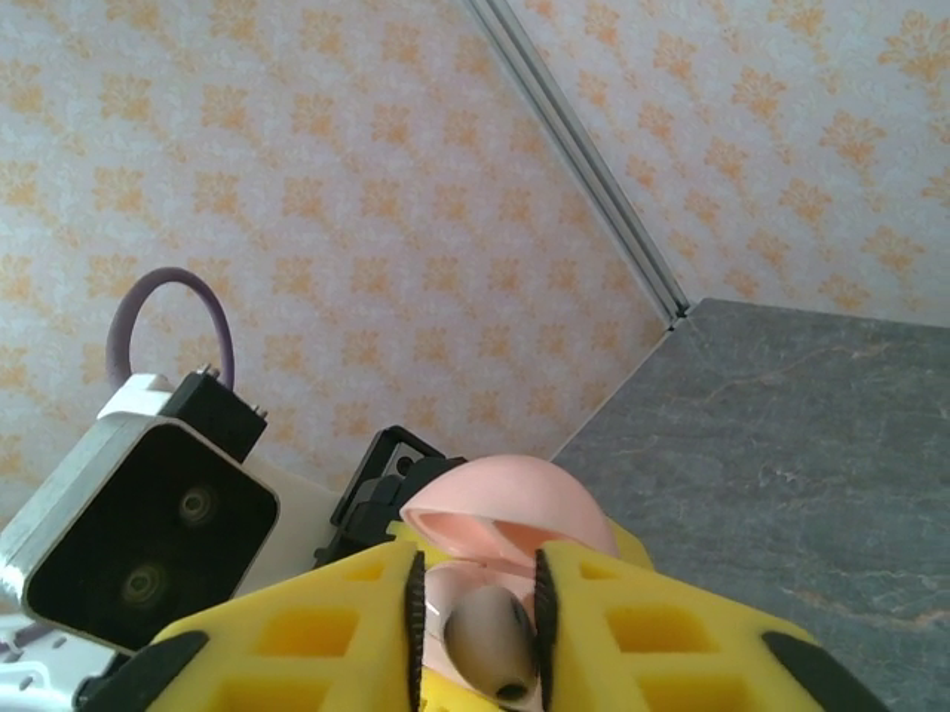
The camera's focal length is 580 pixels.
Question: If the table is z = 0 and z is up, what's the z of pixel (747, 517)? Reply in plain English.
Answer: Measured up from the table, pixel (747, 517) is at 0mm.

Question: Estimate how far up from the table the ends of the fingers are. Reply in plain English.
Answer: To bring its tips level with the table, the hand must descend 419mm.

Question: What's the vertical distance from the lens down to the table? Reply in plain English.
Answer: The camera is 481mm above the table.

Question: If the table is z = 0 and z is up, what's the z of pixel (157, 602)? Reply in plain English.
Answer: Pixel (157, 602) is 437mm above the table.

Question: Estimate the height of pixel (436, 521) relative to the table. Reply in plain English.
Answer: Pixel (436, 521) is 417mm above the table.

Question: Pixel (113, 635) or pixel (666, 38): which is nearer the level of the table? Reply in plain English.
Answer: The one that's lower is pixel (666, 38).

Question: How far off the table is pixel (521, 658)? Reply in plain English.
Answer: Pixel (521, 658) is 412mm above the table.

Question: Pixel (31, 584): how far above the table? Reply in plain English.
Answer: Pixel (31, 584) is 459mm above the table.

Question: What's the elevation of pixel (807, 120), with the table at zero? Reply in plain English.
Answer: Pixel (807, 120) is 246mm above the table.

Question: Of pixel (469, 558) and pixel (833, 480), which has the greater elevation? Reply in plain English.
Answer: Of pixel (469, 558) and pixel (833, 480), pixel (469, 558) is higher.

